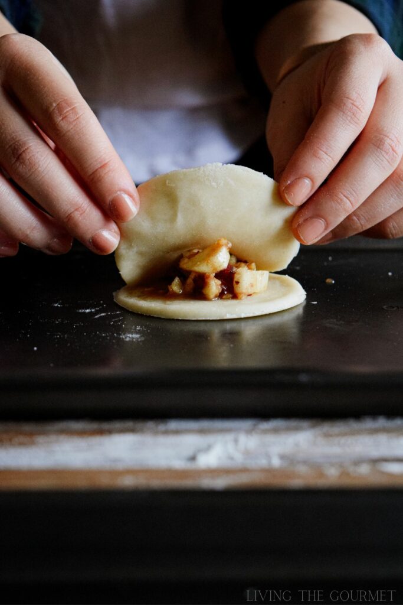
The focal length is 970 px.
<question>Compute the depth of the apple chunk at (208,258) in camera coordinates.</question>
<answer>40.5 cm.</answer>
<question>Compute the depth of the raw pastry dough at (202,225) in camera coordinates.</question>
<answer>41.4 cm.</answer>
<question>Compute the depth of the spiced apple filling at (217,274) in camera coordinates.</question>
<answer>41.7 cm.</answer>
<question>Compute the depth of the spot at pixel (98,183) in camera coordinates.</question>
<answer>38.8 cm.</answer>
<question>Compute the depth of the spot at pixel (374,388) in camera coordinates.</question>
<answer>32.6 cm.</answer>
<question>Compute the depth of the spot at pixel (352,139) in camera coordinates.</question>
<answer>40.2 cm.</answer>
